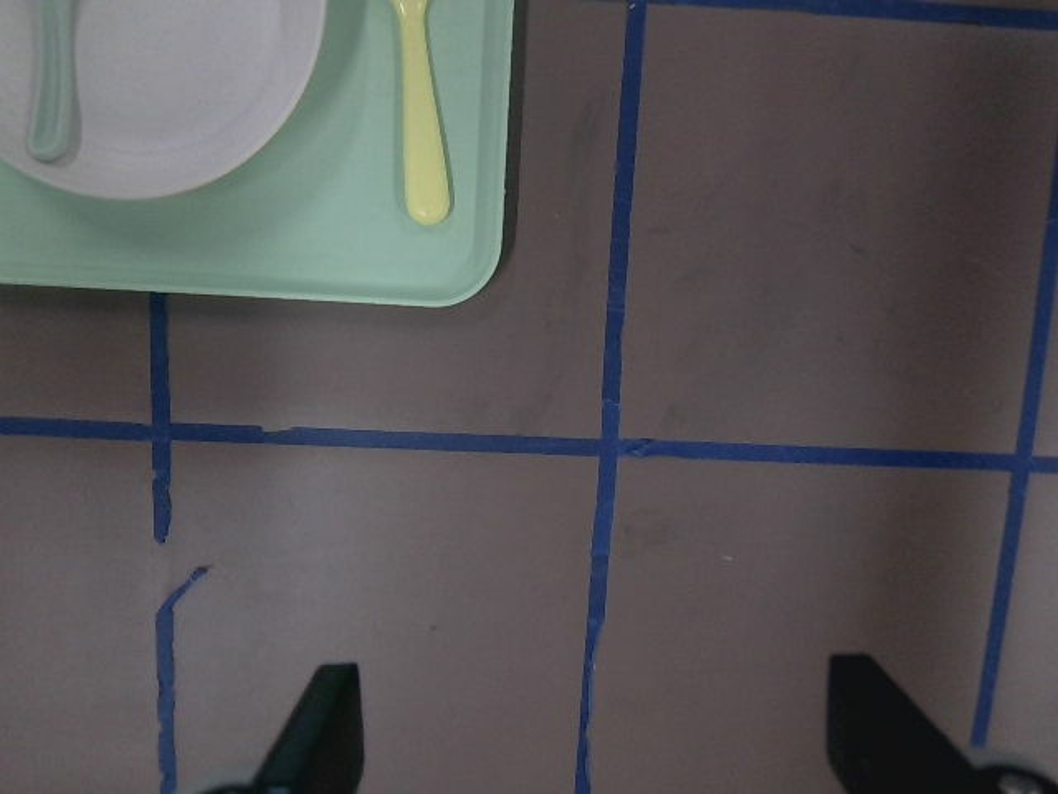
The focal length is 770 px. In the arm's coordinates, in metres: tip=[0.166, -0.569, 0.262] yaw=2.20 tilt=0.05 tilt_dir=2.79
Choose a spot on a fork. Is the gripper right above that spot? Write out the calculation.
Fork: pixel (427, 199)
Going straight down, the gripper lands at: (539, 468)
Error right in the picture ≈ -0.055 m
Error up in the picture ≈ 0.143 m
Picture right, in the arm's axes = (cos(yaw), sin(yaw)) = (cos(2.20), sin(2.20)) = (-0.589, 0.808)
Picture up, in the arm's axes = (-sin(yaw), cos(yaw)) = (-0.808, -0.589)
Move = error right · picture right + error up · picture up = -0.055 · (-0.589, 0.808) + 0.143 · (-0.808, -0.589) = (-0.083, -0.129) m
Target = tip + move = (0.166, -0.569) + (-0.083, -0.129) = (0.083, -0.698) m
Length of the move = √((-0.083)² + (-0.129)²) = 0.153 m
Lined up (within 0.02 m)? 0.153 ≥ 0.02, so no
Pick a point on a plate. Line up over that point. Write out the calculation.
Plate: pixel (189, 83)
Going straight down, the gripper lands at: (539, 468)
Error right in the picture ≈ -0.174 m
Error up in the picture ≈ 0.203 m
Picture right, in the arm's axes = (cos(yaw), sin(yaw)) = (cos(2.20), sin(2.20)) = (-0.589, 0.808)
Picture up, in the arm's axes = (-sin(yaw), cos(yaw)) = (-0.808, -0.589)
Move = error right · picture right + error up · picture up = -0.174 · (-0.589, 0.808) + 0.203 · (-0.808, -0.589) = (-0.062, -0.260) m
Target = tip + move = (0.166, -0.569) + (-0.062, -0.260) = (0.104, -0.829) m
Length of the move = √((-0.062)² + (-0.260)²) = 0.267 m
Lined up before the move (within 0.02 m)? 0.267 ≥ 0.02, so no
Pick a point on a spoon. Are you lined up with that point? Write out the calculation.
Spoon: pixel (53, 91)
Going straight down, the gripper lands at: (539, 468)
Error right in the picture ≈ -0.242 m
Error up in the picture ≈ 0.200 m
Picture right, in the arm's axes = (cos(yaw), sin(yaw)) = (cos(2.20), sin(2.20)) = (-0.589, 0.808)
Picture up, in the arm's axes = (-sin(yaw), cos(yaw)) = (-0.808, -0.589)
Move = error right · picture right + error up · picture up = -0.242 · (-0.589, 0.808) + 0.200 · (-0.808, -0.589) = (-0.019, -0.313) m
Target = tip + move = (0.166, -0.569) + (-0.019, -0.313) = (0.147, -0.882) m
Length of the move = √((-0.019)² + (-0.313)²) = 0.314 m
Lined up (within 0.02 m)? 0.314 ≥ 0.02, so no
